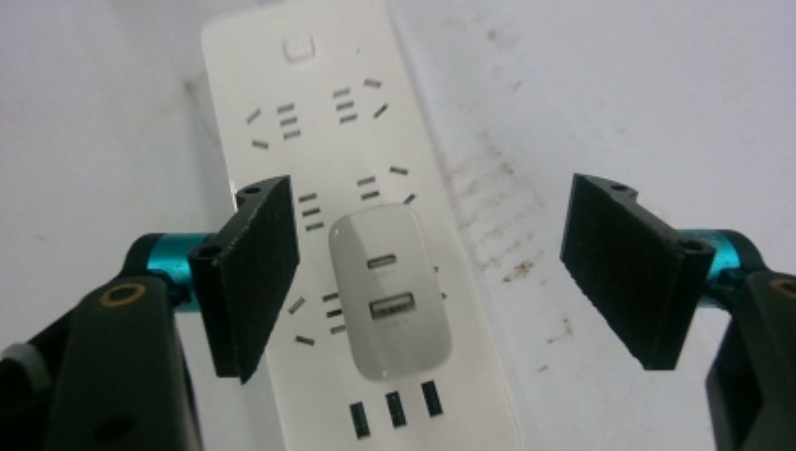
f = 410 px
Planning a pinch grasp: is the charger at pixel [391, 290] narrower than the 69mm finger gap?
Yes
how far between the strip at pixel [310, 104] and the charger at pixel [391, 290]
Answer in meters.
0.088m
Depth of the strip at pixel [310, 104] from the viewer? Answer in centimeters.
17.8cm
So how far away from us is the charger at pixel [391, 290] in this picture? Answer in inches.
6.2in
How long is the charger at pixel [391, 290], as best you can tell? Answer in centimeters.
6.6cm
